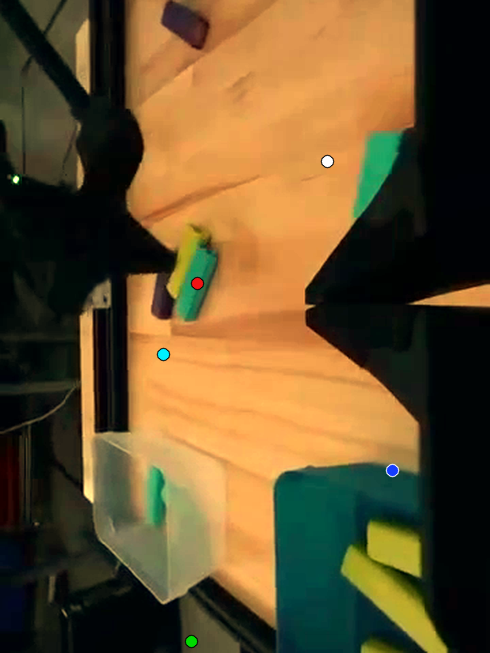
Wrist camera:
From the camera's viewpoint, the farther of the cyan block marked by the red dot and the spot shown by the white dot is the cyan block marked by the red dot.
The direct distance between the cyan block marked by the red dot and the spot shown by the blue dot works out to 248 millimeters.
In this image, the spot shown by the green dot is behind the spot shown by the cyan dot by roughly 1473 millimeters.
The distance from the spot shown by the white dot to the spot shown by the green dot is 2322 millimeters.
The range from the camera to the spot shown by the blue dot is 270 millimeters.
